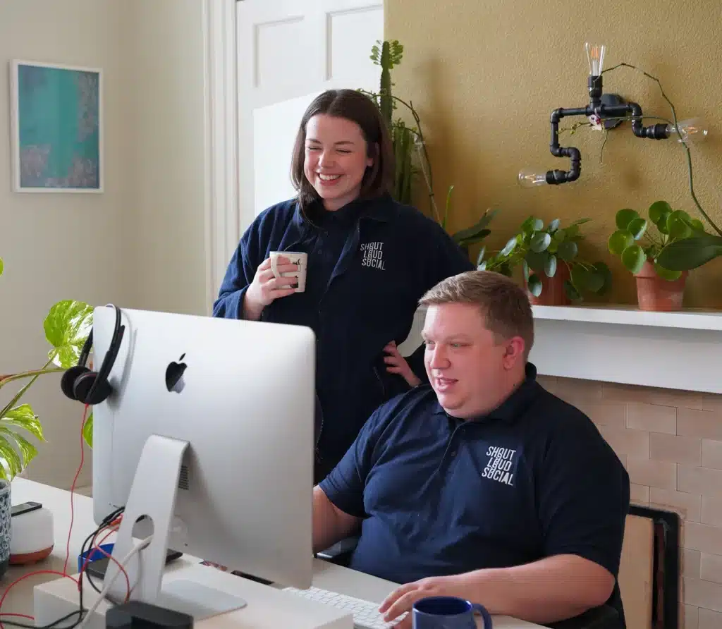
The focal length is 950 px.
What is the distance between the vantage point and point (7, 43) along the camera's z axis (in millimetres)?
4094

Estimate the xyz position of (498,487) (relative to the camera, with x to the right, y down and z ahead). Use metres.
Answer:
(0.24, 0.31, 1.67)

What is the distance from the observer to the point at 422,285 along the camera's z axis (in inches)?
88.4

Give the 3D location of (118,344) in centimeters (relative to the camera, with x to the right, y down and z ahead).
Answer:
(-35, 4, 138)

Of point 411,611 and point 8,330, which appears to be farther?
point 8,330

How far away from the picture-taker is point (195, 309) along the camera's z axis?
442cm

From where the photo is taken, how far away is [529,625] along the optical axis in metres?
1.40

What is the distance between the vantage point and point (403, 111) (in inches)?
129

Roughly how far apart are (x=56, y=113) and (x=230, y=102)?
799mm

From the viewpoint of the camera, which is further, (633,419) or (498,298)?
(633,419)

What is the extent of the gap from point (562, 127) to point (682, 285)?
0.63m

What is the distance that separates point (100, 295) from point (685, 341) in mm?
2859

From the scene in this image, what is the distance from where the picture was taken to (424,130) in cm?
322

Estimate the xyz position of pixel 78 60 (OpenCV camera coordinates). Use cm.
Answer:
(-130, -116, 435)

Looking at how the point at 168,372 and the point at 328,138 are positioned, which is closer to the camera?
the point at 168,372

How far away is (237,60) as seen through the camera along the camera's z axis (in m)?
4.12

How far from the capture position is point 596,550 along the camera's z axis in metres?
1.56

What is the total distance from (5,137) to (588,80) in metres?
2.57

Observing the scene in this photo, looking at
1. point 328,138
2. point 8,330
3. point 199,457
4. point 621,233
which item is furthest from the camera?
point 8,330

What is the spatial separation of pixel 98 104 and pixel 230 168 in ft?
2.53

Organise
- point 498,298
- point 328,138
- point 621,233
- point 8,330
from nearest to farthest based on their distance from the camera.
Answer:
point 498,298 < point 328,138 < point 621,233 < point 8,330

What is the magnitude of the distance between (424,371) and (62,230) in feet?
8.65

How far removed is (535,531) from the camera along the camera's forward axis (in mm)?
1650
